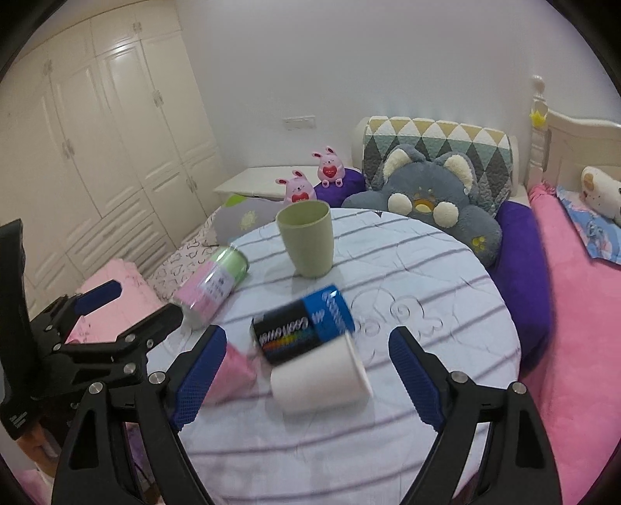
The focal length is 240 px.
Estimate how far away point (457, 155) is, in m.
0.692
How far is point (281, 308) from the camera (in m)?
0.271
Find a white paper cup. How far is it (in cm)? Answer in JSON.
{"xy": [328, 376], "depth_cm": 19.7}
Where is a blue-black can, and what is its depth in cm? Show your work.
Location: (285, 332)
Edges: (258, 344), (347, 306)
Apparent span = sqrt((347 - 258)^2 + (344 - 306)^2) = 97 px
True span ≈ 10.5 cm
Depth = focal length * true span / apparent span = 240 * 10.5 / 97 = 26.0 cm
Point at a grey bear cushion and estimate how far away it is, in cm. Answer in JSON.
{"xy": [436, 193], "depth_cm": 73.4}
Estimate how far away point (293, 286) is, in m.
0.374
